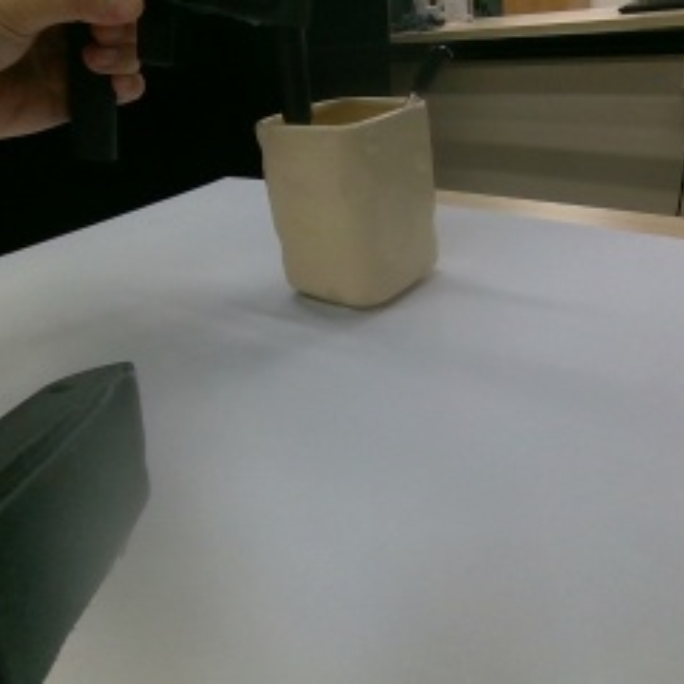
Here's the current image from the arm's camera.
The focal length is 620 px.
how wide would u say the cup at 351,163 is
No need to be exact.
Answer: Approximately 10 cm.
